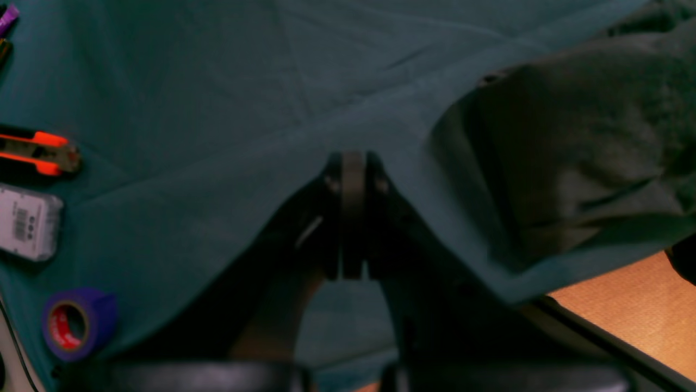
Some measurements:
If the picture loses rows of pixels from its top, does the purple tape roll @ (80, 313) outlast the orange box cutter? -> Yes
If this picture were rotated 90 degrees counterclockwise, which of the orange box cutter or the purple tape roll would be further left? -> The orange box cutter
